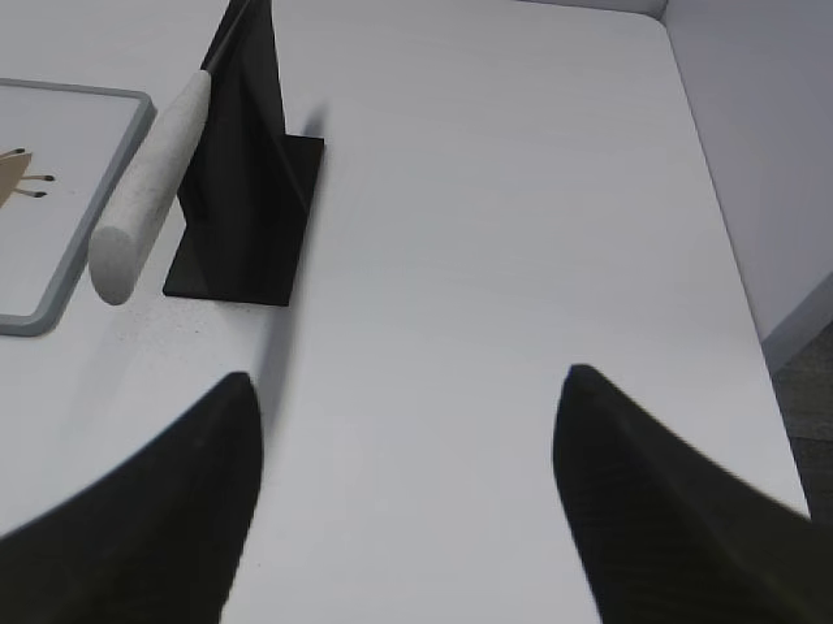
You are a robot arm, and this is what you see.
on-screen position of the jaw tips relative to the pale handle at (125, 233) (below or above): below
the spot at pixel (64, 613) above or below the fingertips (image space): below
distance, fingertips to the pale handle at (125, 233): 16.6 centimetres
